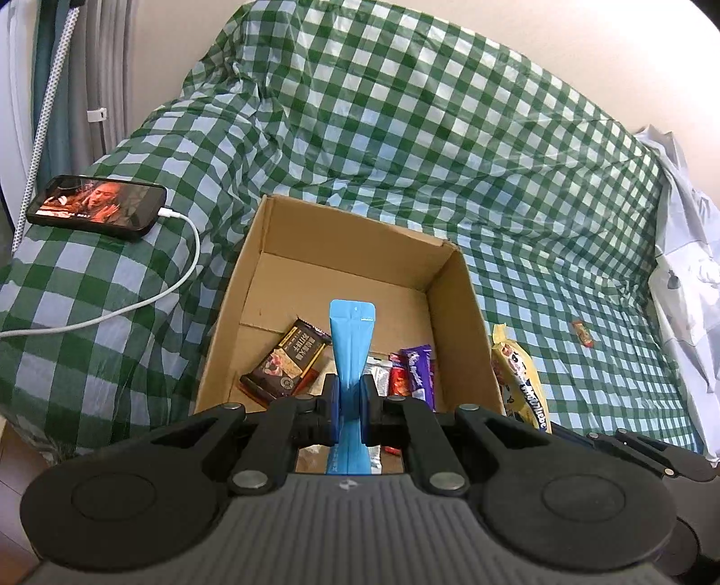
Of the open cardboard box at [446, 288] and the long blue packet at [351, 342], which sits deeper in the scene? -> The open cardboard box
How far would I have to move to get from the phone at [97, 212] to the long blue packet at [351, 342] in a straight line? A rough figure will do. -> Roughly 285 millimetres
Give the depth of the small orange-red candy at [583, 333] relative to the camera. A rough figure will do. -> Roughly 626 millimetres
i need the depth for the dark brown bar at [288, 360]
A rough figure will do. -> Roughly 354 millimetres
Tell me if the surface at [622, 263] is nearer to the camera than 620 millimetres. Return a boolean. -> False
From the camera's point of view, is the phone at [97, 212] or the surface at [329, 285] farther away? -> The surface at [329, 285]
Of the two, the purple bar at [419, 369] and the surface at [575, 410], which is closest to the camera? -> The purple bar at [419, 369]
